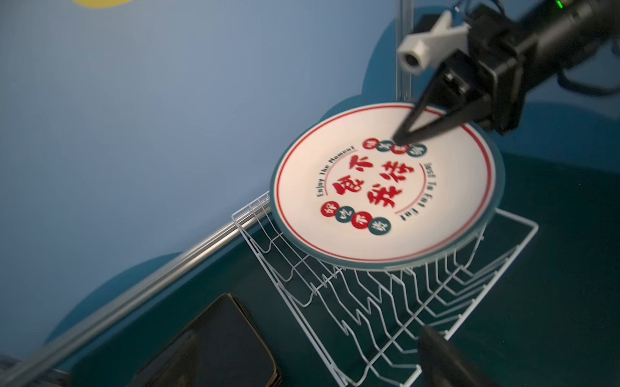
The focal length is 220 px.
The width of the top round plate at pixel (375,204) is 180 millimeters.
Of the dish rack at pixel (360,312) and the top round plate at pixel (375,204), the shallower in depth is the top round plate.
